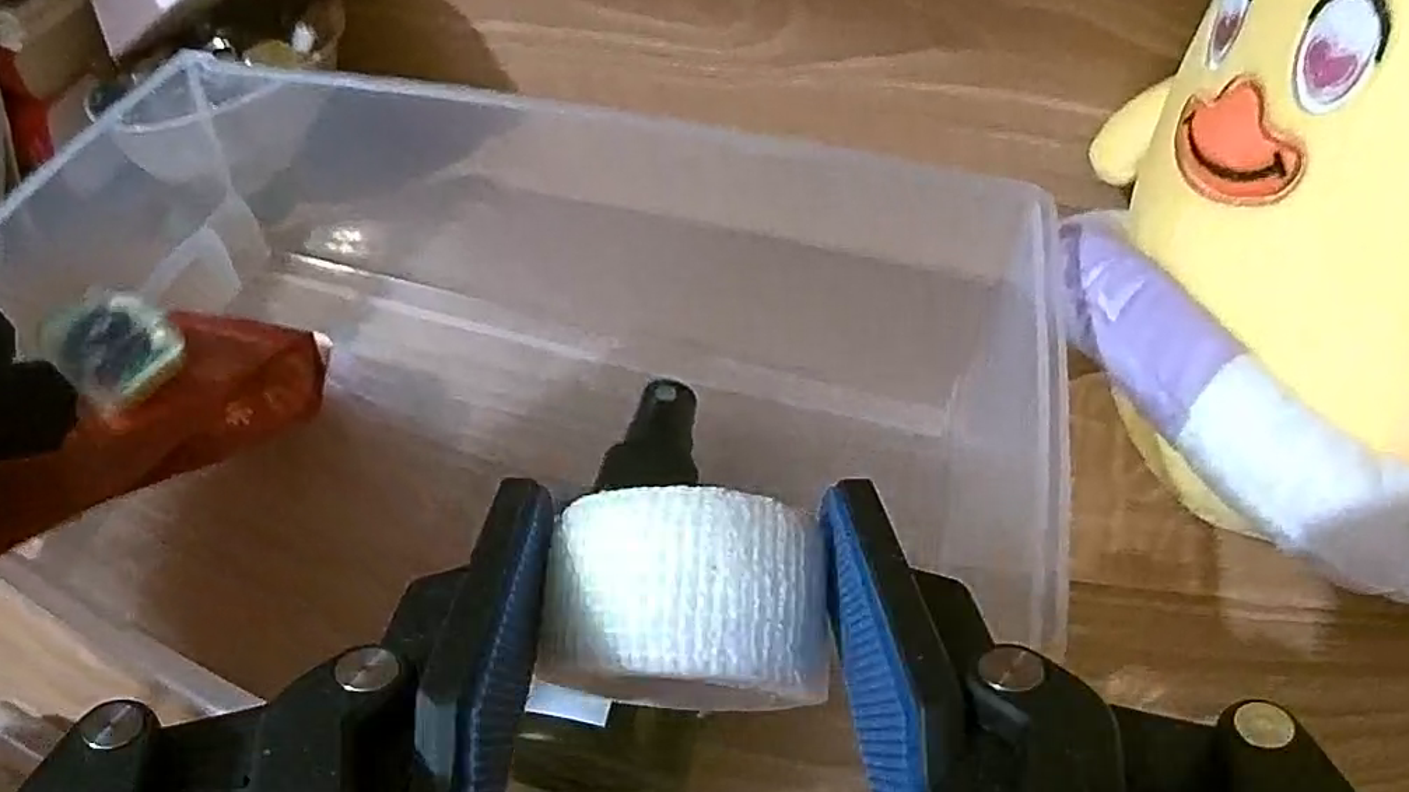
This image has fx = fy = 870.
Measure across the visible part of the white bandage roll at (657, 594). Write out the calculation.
Real size: about 3.4 cm
Edges: (547, 584), (824, 610)
Size in the image = sqrt((824 - 547)^2 + (610 - 584)^2) = 278 px
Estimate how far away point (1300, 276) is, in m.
0.138
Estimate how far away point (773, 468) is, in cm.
22.2
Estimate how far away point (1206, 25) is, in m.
0.187
